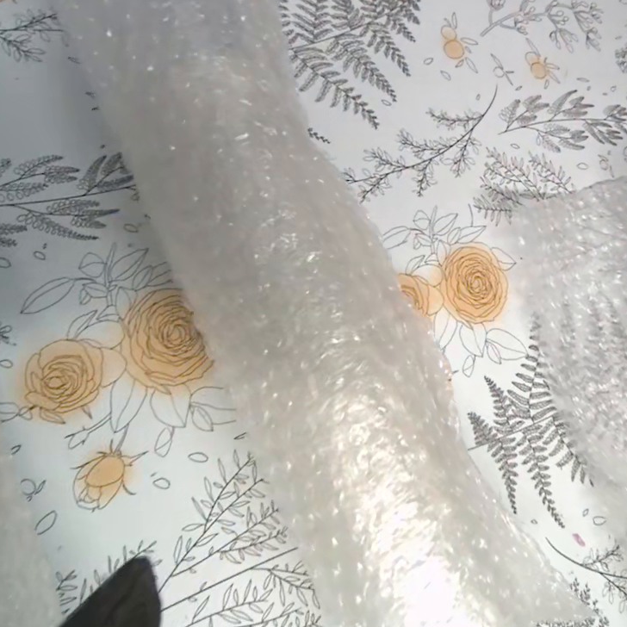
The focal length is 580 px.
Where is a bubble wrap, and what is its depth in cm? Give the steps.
Location: (434, 583)
Edges: (219, 381), (400, 294)
Size in pixels = sqrt((400 - 219)^2 + (381 - 294)^2) = 201 px
Real size: about 7.2 cm
Depth = focal length * real size / size in pixels = 580 * 7.2 / 201 = 20.8 cm
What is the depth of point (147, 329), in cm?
23.9
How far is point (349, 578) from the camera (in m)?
0.19
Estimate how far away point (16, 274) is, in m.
0.23
